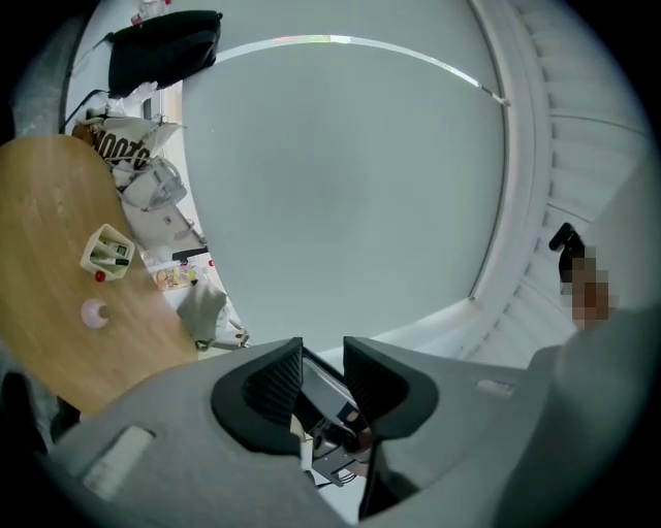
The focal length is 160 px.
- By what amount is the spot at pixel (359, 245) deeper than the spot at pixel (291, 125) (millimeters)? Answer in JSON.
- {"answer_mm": 280}
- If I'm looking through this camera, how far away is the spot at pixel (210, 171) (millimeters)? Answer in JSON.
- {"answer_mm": 493}
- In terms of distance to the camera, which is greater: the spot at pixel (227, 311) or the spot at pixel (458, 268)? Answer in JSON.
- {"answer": "spot at pixel (458, 268)"}
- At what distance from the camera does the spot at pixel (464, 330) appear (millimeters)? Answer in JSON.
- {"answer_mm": 1084}
